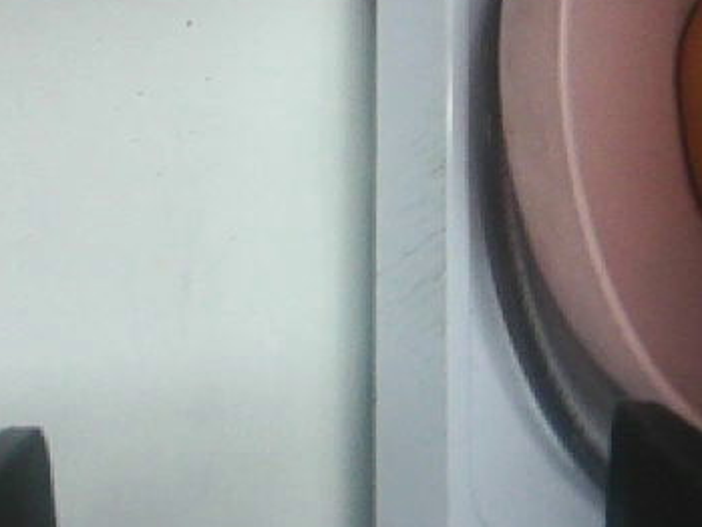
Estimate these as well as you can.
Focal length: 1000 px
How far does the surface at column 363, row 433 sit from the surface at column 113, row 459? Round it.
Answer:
8 centimeters
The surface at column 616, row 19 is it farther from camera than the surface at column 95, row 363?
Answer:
Yes
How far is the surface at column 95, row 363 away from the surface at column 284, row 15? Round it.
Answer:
10 centimeters
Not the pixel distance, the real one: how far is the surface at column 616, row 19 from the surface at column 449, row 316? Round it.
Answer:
10 centimeters
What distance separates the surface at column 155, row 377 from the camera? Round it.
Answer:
25 centimeters
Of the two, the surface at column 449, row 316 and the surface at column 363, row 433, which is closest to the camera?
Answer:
The surface at column 449, row 316
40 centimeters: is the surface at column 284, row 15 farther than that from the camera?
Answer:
No
